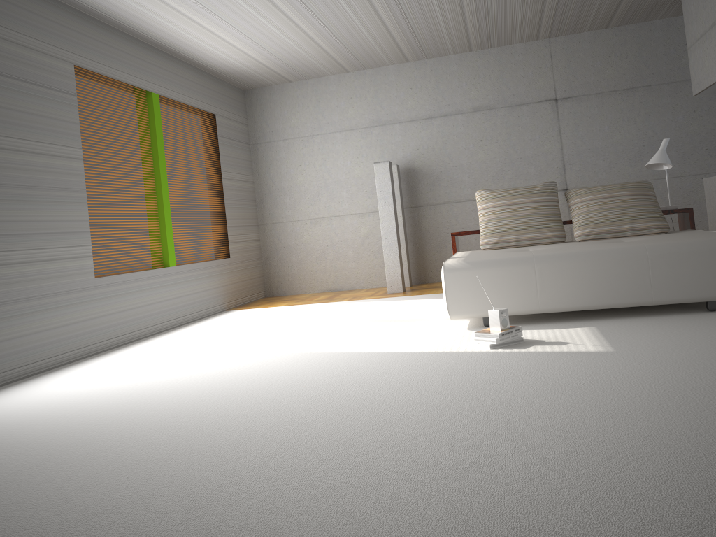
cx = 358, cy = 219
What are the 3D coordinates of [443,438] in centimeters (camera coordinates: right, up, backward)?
(33, -84, -237)

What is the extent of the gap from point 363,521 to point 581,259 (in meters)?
3.19

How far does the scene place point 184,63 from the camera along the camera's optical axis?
299 inches

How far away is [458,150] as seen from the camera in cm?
861

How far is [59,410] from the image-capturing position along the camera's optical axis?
3.49 m

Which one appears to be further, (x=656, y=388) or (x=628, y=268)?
(x=628, y=268)

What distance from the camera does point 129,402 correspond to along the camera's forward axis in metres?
3.51

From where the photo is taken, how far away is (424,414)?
8.86ft

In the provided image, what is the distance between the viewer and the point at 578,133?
8245 mm

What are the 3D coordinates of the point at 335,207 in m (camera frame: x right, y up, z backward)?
(-0.33, 0.17, -9.02)

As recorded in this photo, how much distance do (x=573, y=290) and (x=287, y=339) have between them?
2.29 metres

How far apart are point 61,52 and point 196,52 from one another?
2068 mm

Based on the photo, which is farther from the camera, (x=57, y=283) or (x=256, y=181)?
(x=256, y=181)

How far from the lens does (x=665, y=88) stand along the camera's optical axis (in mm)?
7994

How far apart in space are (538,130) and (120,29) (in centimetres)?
532

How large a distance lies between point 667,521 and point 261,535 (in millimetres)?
1084

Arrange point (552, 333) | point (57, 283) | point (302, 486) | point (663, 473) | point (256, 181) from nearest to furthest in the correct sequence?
point (663, 473), point (302, 486), point (552, 333), point (57, 283), point (256, 181)

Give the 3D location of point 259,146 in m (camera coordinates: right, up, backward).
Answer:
(-1.49, 1.09, -9.30)

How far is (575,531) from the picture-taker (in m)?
1.58

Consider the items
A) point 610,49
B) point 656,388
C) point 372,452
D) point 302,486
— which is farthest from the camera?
point 610,49

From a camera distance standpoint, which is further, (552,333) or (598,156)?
(598,156)

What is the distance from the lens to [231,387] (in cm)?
360

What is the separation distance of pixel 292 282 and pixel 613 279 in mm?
5555
